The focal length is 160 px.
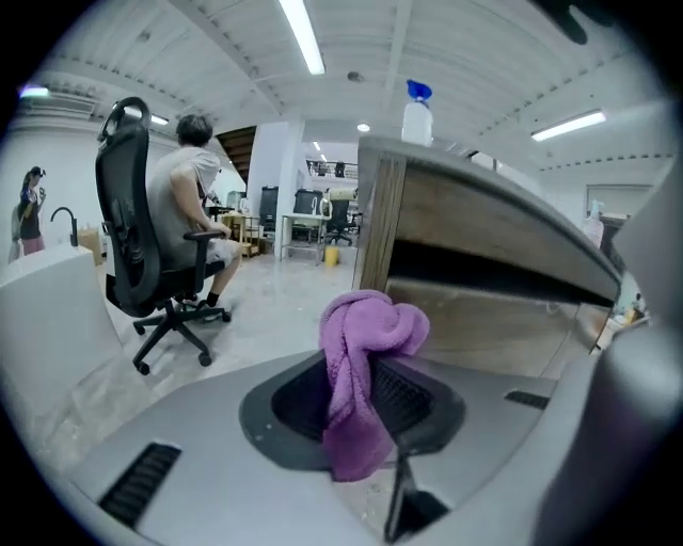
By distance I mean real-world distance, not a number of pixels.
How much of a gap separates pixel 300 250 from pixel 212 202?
1.828m

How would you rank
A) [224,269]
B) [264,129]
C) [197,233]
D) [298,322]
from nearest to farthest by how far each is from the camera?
[197,233] < [224,269] < [298,322] < [264,129]

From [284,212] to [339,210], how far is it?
1.183 meters

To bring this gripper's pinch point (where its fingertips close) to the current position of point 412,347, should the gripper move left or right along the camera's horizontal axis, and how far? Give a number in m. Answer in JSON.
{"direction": "right", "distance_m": 0.037}

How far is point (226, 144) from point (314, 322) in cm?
466.6

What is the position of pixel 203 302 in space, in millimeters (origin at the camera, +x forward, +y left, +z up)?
(861, 946, -210)

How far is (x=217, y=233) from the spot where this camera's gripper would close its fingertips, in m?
0.832

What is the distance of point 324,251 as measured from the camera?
8.848 feet

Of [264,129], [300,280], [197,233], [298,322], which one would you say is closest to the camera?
[197,233]

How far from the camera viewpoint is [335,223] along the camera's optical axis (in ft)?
10.773

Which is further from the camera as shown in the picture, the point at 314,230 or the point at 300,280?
the point at 314,230

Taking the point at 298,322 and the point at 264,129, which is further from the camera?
the point at 264,129

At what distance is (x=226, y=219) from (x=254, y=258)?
76.7 centimetres

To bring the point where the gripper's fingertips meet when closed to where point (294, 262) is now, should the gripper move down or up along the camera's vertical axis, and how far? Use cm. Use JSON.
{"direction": "up", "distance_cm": 18.4}

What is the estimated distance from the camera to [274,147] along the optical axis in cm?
249.5

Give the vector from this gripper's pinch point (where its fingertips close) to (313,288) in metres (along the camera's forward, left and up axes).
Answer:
(1.564, 0.342, -0.132)

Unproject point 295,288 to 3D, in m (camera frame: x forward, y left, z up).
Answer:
(1.612, 0.513, -0.181)

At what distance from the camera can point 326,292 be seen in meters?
1.621

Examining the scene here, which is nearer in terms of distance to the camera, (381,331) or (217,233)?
(381,331)

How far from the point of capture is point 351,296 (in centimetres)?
10.2

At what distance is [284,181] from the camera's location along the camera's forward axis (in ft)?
8.015

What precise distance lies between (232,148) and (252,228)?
2.648 m

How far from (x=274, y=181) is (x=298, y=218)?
3.679 feet

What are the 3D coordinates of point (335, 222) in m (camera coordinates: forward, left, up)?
(3.279, 0.192, 1.021)

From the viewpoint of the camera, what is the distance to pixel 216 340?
0.741 m

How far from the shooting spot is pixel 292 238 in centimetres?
290.1

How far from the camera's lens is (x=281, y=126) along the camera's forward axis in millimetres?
2333
